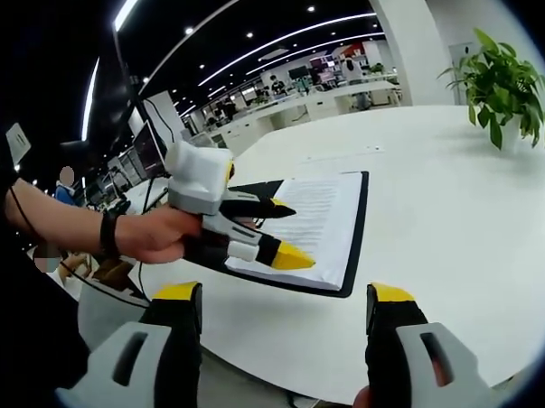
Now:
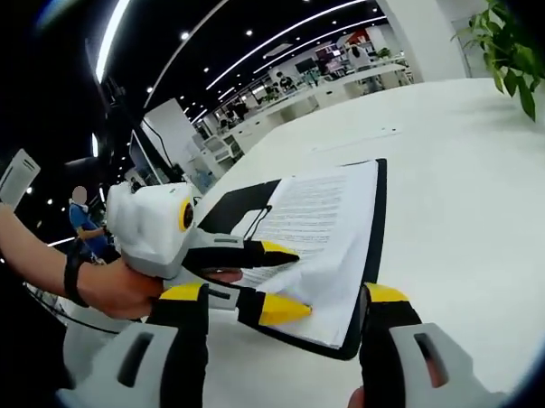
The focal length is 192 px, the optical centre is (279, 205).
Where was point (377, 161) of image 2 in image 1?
[361, 172]
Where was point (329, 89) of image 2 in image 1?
[320, 100]
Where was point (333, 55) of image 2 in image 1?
[327, 65]
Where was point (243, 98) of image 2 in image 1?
[232, 98]
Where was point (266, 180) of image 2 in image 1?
[267, 180]
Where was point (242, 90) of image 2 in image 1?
[232, 90]
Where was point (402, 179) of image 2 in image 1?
[379, 187]
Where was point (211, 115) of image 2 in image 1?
[199, 112]
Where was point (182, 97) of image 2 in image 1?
[174, 91]
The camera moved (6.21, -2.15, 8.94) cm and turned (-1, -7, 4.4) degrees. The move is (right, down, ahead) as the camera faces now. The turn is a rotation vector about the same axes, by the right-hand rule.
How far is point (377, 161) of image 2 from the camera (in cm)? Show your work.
In image 1: (361, 172)
Lens distortion: too large to triangulate
Depth by eye ≈ 31.5 cm
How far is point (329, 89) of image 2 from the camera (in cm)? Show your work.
In image 1: (320, 100)
Lens distortion: too large to triangulate
Depth by eye ≈ 193.8 cm
